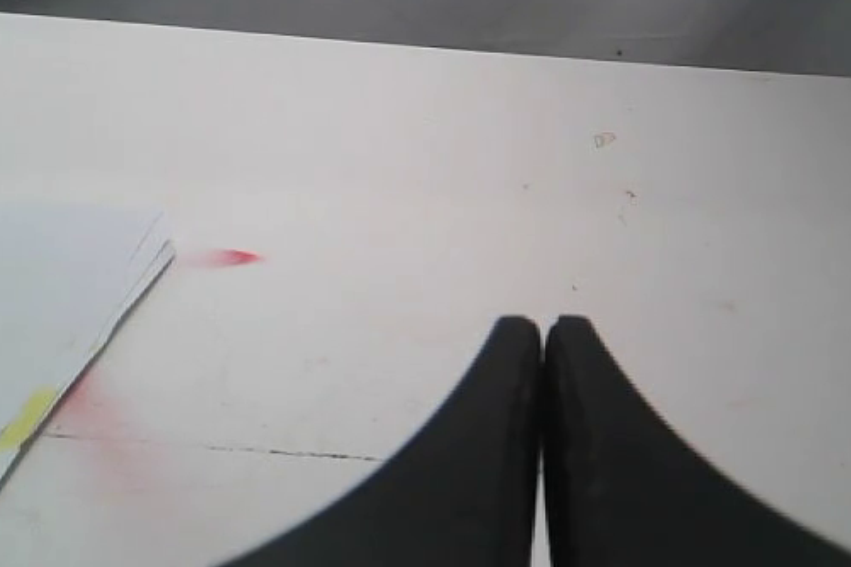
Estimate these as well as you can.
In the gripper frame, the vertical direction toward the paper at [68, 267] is down.
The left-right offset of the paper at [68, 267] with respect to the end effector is 22.4 cm left.
